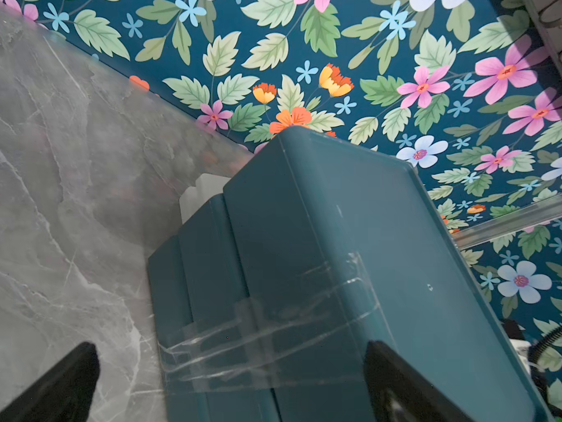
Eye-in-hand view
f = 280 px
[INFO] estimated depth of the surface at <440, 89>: 48.5 centimetres
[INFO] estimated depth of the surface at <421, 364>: 14.5 centimetres
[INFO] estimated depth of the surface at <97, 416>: 20.9 centimetres
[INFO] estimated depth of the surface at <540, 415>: 22.8 centimetres
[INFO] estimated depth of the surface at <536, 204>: 74.2 centimetres
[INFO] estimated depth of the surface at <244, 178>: 17.4 centimetres
